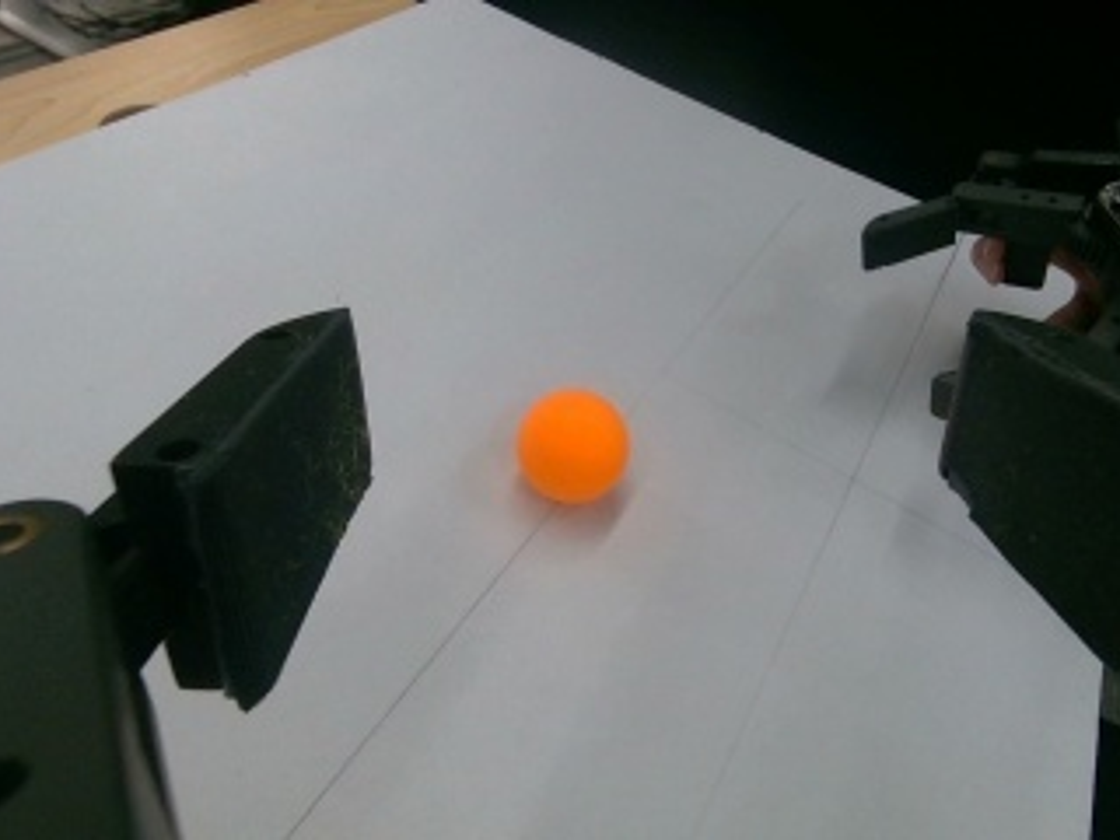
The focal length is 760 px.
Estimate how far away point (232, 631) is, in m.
0.074
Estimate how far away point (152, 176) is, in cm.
35.1
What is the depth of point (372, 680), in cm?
22.4
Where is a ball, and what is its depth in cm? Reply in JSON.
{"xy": [572, 442], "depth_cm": 25.5}
